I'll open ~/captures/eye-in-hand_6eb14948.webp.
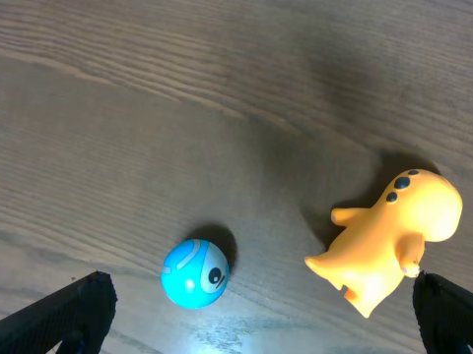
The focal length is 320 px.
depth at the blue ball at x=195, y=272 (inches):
10.3
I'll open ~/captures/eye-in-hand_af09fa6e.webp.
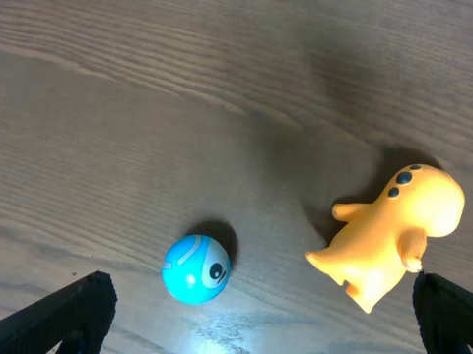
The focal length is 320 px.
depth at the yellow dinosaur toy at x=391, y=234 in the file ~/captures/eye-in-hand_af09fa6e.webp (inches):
10.1
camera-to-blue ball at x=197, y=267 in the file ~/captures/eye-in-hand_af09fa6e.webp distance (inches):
10.3
